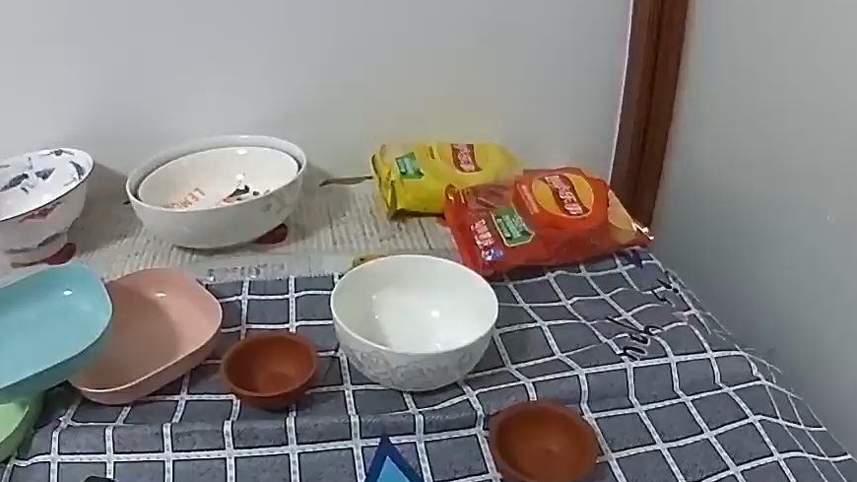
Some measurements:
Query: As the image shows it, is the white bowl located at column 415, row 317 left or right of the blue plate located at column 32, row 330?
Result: right
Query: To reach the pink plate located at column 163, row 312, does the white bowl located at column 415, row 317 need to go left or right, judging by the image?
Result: left
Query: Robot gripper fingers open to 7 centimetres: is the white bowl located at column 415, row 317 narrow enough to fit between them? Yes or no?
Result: no
